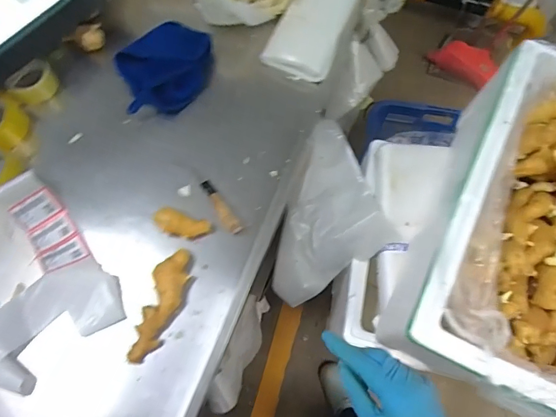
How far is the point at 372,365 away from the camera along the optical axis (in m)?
0.39

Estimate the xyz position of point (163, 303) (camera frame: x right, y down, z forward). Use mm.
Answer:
(-177, 147, 604)

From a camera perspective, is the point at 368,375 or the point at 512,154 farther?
the point at 512,154

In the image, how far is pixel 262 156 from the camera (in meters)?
0.73

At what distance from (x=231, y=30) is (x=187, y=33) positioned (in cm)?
10.5

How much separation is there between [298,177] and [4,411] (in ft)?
2.05

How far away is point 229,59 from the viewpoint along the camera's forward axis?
0.83 m

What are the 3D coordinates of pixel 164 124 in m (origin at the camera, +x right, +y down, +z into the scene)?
(-0.214, -0.158, 0.735)

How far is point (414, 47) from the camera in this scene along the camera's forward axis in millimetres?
1742

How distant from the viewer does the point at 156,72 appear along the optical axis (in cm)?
71.6

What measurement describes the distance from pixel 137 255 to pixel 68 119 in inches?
11.84

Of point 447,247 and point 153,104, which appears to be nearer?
point 447,247

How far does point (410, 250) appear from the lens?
0.74 metres

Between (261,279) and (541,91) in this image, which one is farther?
(261,279)

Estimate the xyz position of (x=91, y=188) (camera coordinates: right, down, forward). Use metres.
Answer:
(-0.333, -0.036, 0.699)

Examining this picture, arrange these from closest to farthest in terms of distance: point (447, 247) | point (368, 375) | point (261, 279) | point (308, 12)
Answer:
point (368, 375) → point (447, 247) → point (308, 12) → point (261, 279)

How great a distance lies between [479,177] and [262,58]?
45.3 cm

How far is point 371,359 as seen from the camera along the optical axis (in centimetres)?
39.9

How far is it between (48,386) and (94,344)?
0.09m

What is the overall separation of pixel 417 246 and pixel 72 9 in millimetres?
805

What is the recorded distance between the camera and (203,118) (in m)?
0.74

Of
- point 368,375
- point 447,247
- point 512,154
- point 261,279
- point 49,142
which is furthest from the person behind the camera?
point 261,279

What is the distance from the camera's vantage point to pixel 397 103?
1298 millimetres
